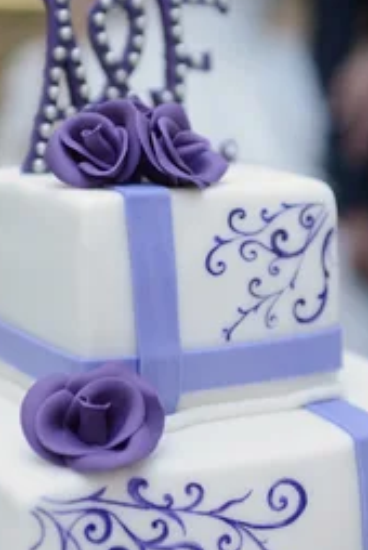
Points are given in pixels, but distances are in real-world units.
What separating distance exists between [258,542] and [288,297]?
0.19m

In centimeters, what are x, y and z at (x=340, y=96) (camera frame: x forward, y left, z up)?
(206, -26, 30)

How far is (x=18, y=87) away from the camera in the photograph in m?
2.68

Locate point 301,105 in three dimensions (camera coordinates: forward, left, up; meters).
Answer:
(2.58, -0.25, 0.35)

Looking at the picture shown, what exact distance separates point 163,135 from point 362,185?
121cm

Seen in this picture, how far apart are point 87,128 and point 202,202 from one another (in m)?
0.10

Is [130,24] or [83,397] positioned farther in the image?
[130,24]

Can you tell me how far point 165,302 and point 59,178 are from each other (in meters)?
0.12

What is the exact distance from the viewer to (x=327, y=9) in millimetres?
2073

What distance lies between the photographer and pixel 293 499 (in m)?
0.87

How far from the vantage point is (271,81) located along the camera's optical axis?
8.31ft

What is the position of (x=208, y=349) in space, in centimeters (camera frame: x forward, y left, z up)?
(92, -2, -5)

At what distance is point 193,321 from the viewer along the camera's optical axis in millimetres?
914

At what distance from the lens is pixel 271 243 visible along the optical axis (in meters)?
0.94

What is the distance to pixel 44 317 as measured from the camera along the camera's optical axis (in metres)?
0.92

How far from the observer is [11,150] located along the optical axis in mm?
2627

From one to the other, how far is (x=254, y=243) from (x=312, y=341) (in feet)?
0.31

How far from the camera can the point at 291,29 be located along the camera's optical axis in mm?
2782

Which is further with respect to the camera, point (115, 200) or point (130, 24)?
point (130, 24)

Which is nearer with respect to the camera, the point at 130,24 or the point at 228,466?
the point at 228,466

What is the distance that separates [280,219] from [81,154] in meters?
0.16
